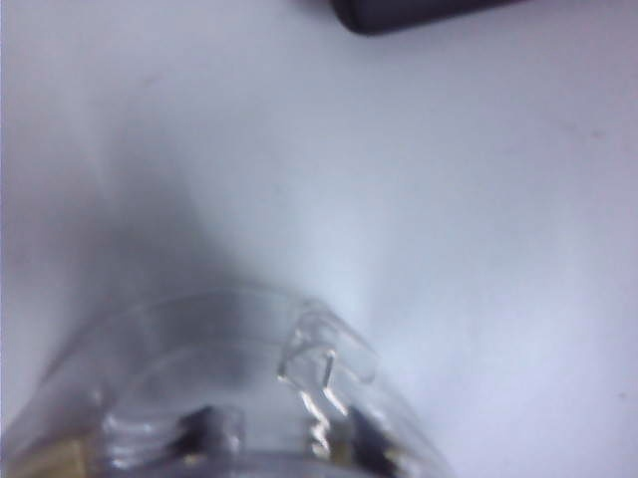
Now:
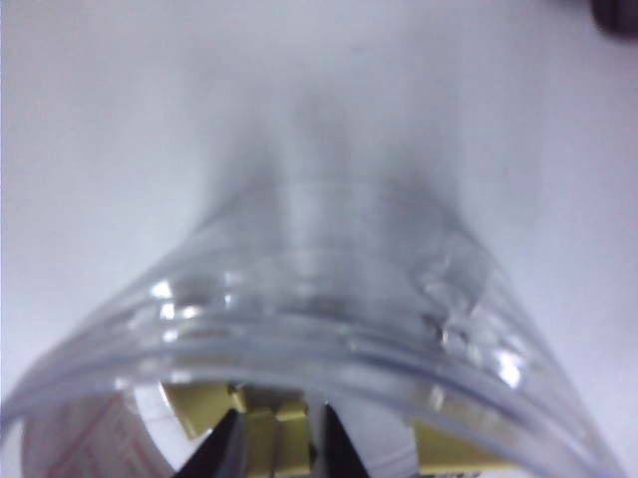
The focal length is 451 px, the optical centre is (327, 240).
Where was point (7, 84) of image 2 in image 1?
out of view
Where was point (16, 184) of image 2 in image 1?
out of view
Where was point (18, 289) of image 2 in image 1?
out of view
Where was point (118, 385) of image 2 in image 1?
out of view
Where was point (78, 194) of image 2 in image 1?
out of view
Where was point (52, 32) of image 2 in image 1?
out of view
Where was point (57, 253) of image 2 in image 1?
out of view
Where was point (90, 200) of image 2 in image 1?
out of view
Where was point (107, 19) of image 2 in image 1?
out of view
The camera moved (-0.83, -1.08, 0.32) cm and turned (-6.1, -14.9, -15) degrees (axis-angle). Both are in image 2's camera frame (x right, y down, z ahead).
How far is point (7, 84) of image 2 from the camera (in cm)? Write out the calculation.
Match in image 1: out of view, so can't triangulate
Depth by eye ≈ 10.4 cm
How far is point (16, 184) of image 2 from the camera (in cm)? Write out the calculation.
Match in image 1: out of view, so can't triangulate
Depth by eye ≈ 11.2 cm
